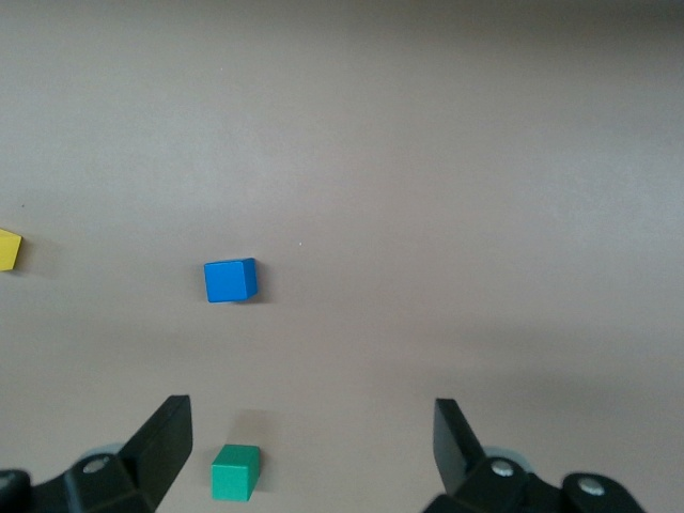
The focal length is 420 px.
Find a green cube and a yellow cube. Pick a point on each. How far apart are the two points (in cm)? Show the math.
Green cube: pixel (236, 473), depth ≈ 52.7 cm
Yellow cube: pixel (9, 249), depth ≈ 55.4 cm
Difference in the image plane ≈ 42.7 cm
Depth difference = 55.4 - 52.7 = 2.7 cm
Straight-line distance = sqrt(difference in the image plane^2 + depth difference^2) = sqrt(42.7^2 + 2.7^2) = 42.8 cm
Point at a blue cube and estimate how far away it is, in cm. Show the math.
Location: (231, 281)
Opposite edges: (205, 284), (257, 278)
Span in pixels = sqrt((257 - 205)^2 + (284 - 278)^2) = 52 px
True span ≈ 6.6 cm
Depth = focal length * true span / span in pixels = 420 * 6.6 / 52 = 53.3 cm
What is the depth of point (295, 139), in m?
0.535
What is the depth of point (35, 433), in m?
0.589
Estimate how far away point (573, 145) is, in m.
0.515
